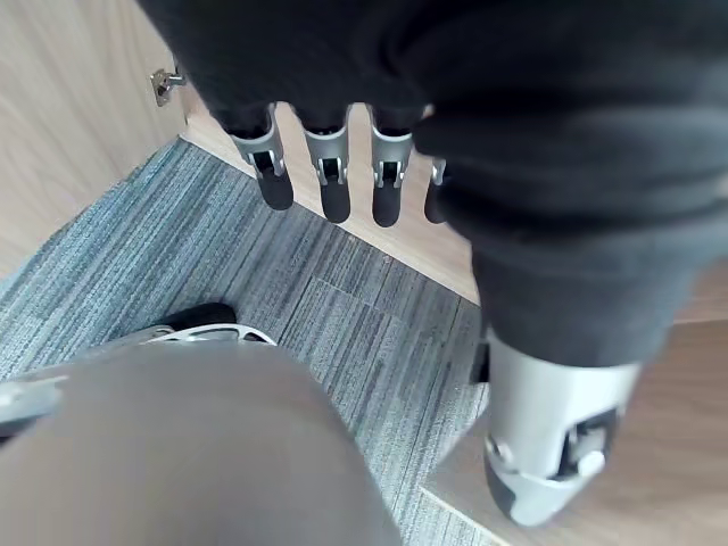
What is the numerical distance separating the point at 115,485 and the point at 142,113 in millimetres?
524

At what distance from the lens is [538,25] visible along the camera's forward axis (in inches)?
1.53

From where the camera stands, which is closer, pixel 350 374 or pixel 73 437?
pixel 73 437

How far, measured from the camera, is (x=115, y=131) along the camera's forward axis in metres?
0.441

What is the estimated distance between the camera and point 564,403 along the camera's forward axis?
2.27 inches

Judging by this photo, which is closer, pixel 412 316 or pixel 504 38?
pixel 504 38

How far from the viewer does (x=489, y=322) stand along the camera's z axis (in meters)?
0.062

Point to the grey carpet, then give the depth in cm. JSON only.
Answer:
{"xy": [171, 262], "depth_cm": 57.0}

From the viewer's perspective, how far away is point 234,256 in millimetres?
607

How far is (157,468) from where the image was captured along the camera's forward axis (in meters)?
0.089

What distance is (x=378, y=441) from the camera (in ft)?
2.054

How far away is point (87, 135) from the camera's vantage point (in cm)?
40.5

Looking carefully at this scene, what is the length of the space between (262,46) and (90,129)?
19.03 inches

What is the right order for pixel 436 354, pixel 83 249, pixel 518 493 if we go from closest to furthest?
pixel 518 493, pixel 83 249, pixel 436 354

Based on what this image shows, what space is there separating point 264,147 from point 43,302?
0.578m

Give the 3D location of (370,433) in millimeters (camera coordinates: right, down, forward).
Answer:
(-7, 274, 624)

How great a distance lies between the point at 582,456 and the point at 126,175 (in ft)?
2.129

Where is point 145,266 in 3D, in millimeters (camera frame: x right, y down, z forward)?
(-368, -25, 555)
